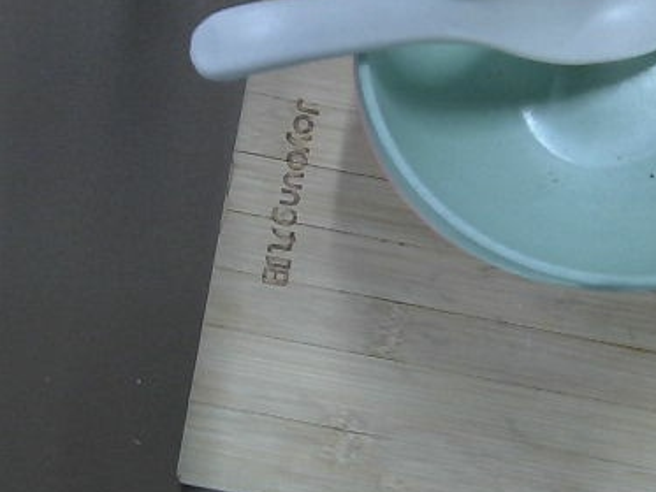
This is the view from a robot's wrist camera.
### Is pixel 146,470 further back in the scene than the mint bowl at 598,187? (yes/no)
yes

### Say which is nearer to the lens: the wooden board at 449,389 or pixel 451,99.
pixel 451,99

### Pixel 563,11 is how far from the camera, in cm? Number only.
24.5

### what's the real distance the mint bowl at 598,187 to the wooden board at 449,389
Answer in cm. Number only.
10.8

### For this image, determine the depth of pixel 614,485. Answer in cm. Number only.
32.4

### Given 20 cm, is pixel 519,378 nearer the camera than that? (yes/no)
no

